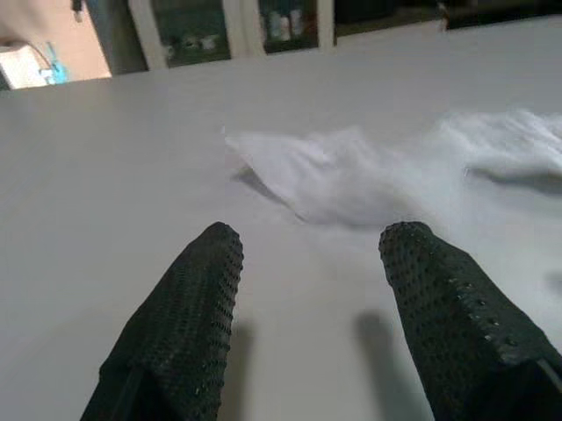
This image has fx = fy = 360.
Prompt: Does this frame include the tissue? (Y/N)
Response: Y.

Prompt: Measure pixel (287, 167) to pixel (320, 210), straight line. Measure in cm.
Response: 3.7 cm.

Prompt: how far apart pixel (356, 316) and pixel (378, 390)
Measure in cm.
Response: 3.0 cm.

